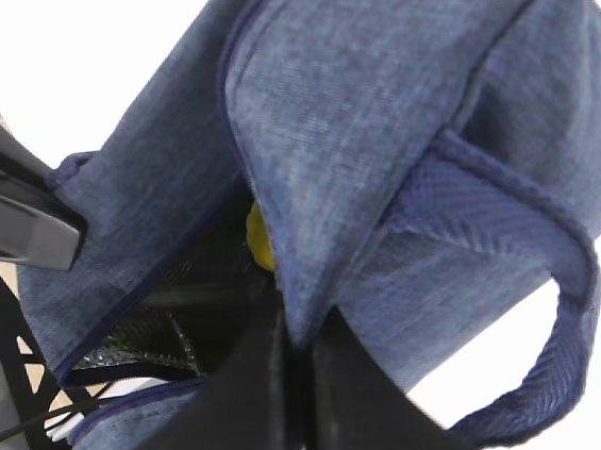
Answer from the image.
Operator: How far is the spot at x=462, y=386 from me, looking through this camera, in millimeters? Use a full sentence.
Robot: The distance between the lens and the spot at x=462, y=386 is 301 mm.
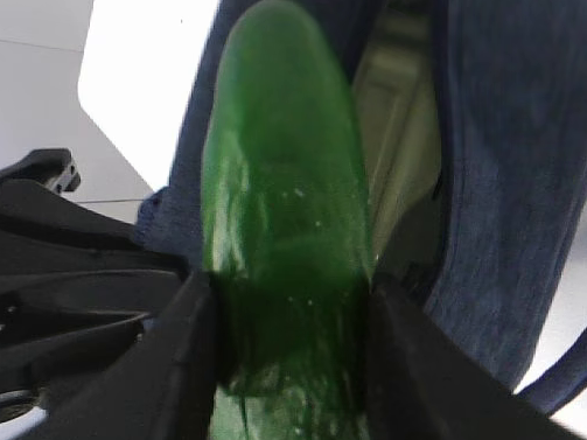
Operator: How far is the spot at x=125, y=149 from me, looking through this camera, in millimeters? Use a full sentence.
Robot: The distance between the lens and the spot at x=125, y=149 is 659 mm.
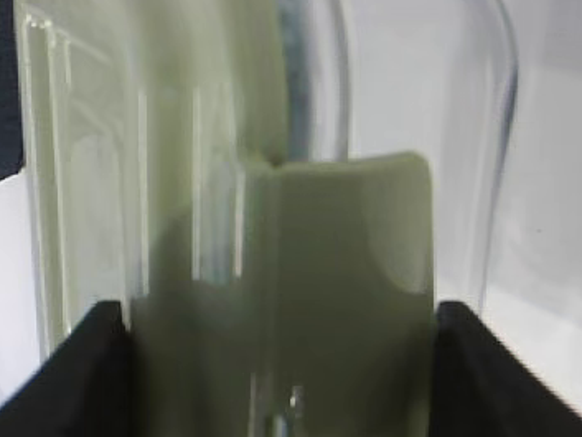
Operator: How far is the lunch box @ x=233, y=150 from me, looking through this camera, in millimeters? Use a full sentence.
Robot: The distance between the lens and the lunch box @ x=233, y=150 is 93 mm.
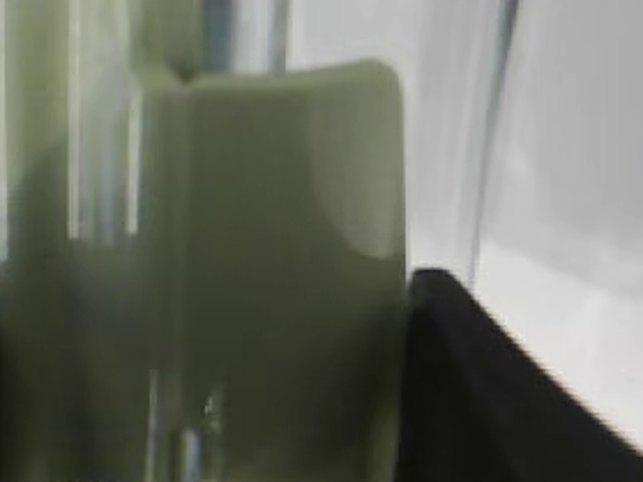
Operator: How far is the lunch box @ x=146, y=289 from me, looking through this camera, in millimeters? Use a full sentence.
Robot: The distance between the lens and the lunch box @ x=146, y=289 is 96 mm.
